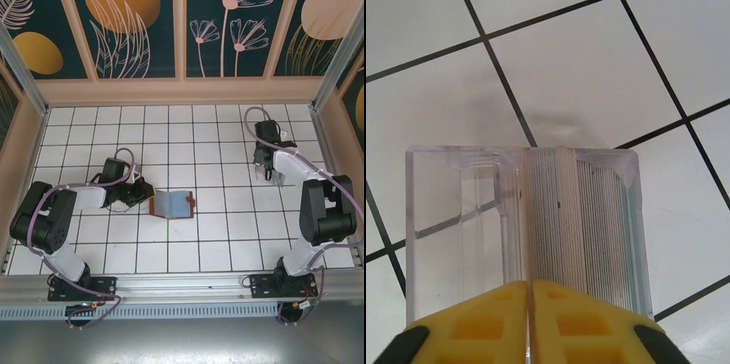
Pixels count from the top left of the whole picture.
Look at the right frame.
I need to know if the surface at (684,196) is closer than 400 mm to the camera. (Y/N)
Y
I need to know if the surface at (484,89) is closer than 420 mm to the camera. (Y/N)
Y
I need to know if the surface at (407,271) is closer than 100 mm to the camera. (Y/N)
N
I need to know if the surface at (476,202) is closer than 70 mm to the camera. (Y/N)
N
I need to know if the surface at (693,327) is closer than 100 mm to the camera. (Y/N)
N
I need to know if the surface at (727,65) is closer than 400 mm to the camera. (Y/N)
Y
